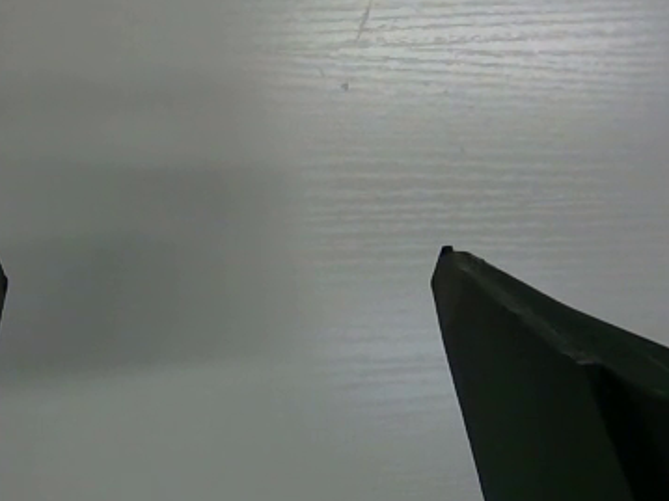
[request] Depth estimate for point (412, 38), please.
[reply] 22.5 cm
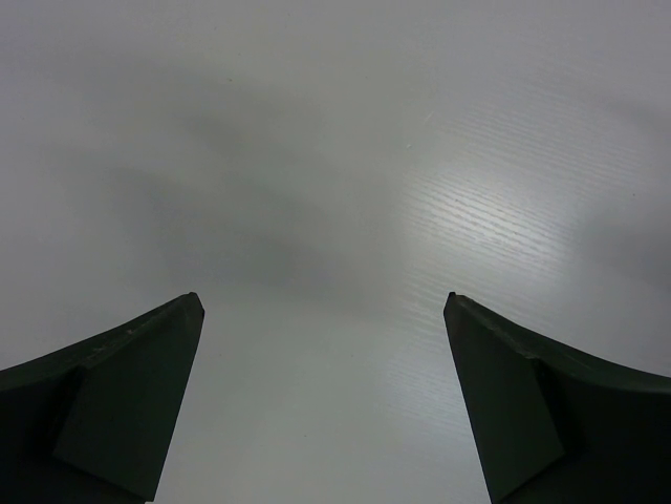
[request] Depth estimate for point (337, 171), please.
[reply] 25.9 cm
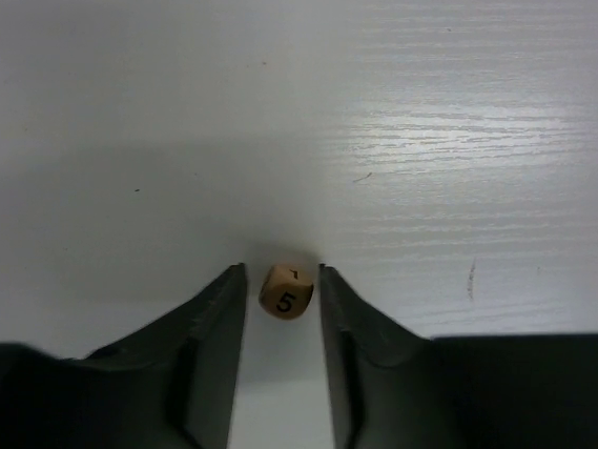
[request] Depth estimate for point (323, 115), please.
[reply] 13.9 cm
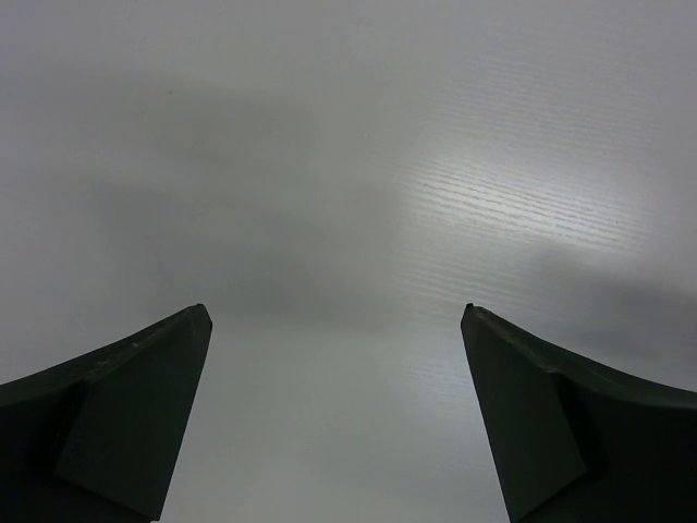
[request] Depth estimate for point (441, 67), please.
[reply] 24.2 cm
